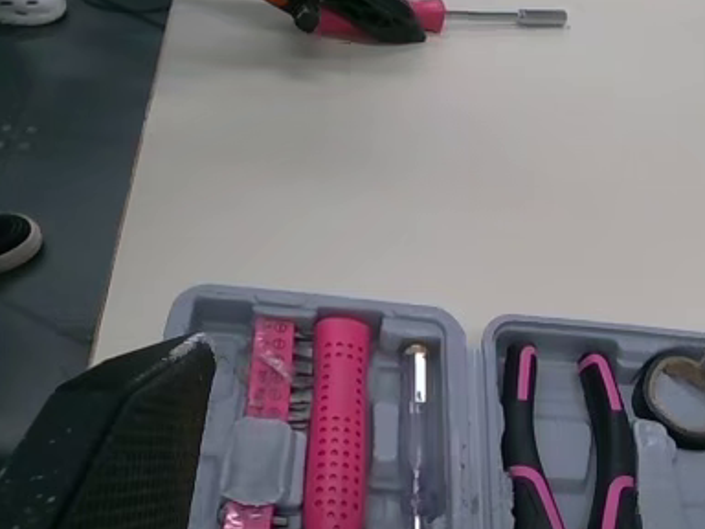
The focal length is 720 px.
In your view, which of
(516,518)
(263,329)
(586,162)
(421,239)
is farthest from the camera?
(586,162)

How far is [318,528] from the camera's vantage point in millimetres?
240

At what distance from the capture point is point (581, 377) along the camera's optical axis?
29.4 cm

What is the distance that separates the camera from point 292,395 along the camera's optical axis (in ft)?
0.91

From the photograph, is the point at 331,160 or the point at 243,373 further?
the point at 331,160

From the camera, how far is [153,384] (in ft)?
0.26

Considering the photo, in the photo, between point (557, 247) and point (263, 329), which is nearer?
point (263, 329)

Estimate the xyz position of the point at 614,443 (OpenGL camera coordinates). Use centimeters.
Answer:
(10.1, -7.0, -26.8)

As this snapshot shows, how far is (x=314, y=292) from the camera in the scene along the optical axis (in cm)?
32.6

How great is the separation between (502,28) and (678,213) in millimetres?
175

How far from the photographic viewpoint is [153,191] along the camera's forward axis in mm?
359

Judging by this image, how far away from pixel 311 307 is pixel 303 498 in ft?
0.26

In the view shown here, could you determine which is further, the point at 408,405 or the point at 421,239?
the point at 421,239

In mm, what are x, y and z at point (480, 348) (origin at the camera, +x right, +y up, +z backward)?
(52, -35, -291)

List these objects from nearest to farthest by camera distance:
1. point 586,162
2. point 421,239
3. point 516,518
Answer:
point 516,518 < point 421,239 < point 586,162

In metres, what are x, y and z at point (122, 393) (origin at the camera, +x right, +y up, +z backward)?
(-0.023, -0.013, -0.074)

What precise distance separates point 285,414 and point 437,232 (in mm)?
131

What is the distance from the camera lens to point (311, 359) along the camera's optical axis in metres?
0.29

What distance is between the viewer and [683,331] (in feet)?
0.98

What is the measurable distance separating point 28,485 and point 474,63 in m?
0.42

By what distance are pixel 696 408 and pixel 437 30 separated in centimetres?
28.2

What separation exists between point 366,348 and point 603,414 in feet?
0.32

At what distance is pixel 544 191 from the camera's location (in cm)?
38.0
